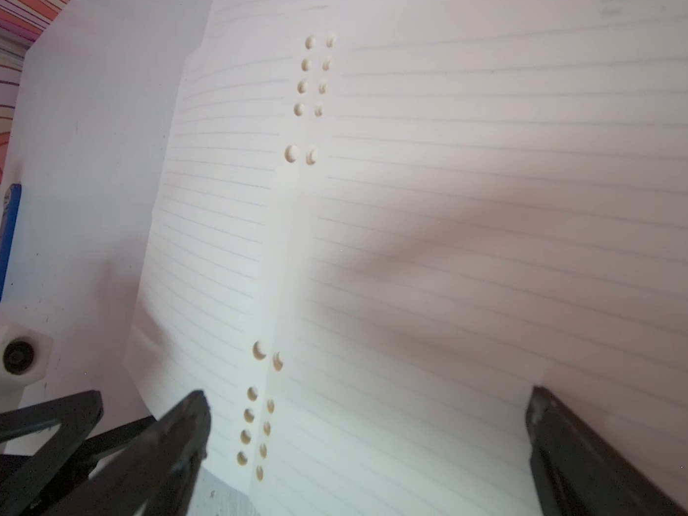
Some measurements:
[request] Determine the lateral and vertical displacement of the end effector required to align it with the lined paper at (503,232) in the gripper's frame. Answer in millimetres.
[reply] It's 42mm right and 36mm up.
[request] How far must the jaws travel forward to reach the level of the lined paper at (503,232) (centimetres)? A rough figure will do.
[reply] Approx. 3cm.
